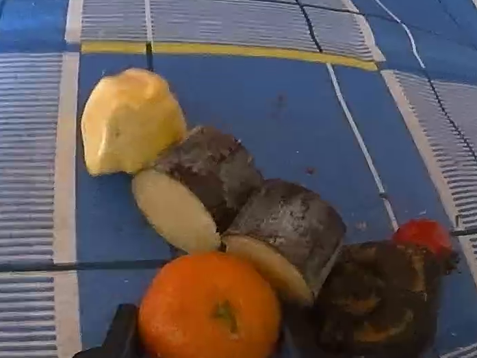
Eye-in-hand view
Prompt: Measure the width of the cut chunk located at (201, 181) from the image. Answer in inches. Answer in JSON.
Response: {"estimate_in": 1.5}

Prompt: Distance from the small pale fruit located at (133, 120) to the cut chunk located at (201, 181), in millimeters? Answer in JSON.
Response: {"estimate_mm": 32}

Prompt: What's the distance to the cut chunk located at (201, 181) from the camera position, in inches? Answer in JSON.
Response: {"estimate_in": 4.7}

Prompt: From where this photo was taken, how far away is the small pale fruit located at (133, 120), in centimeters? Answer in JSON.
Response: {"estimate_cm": 13.1}

